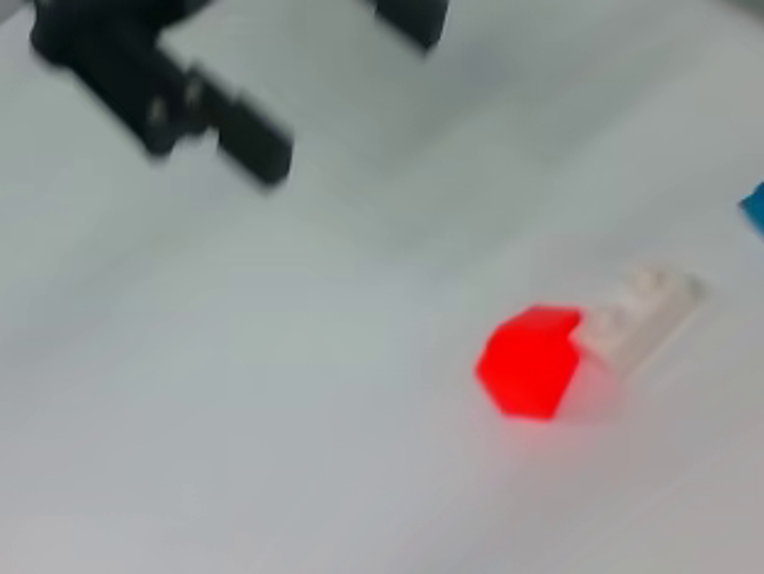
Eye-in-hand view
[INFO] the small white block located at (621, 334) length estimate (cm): 3.2
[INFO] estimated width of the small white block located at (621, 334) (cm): 1.8
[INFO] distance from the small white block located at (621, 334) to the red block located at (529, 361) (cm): 2.5
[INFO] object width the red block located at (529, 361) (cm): 2.3
